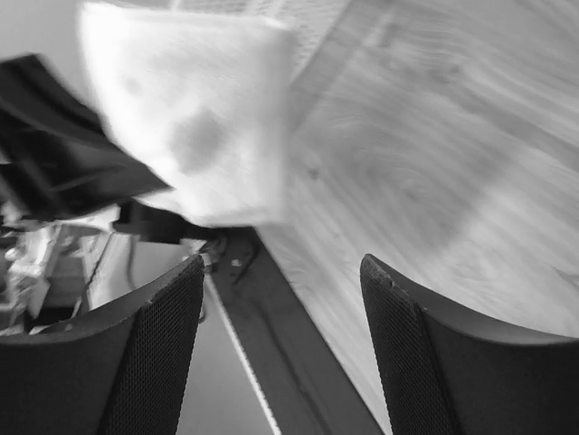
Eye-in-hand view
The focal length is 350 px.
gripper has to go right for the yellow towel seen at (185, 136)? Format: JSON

{"value": false}

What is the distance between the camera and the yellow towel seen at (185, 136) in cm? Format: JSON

{"value_cm": 18.2}

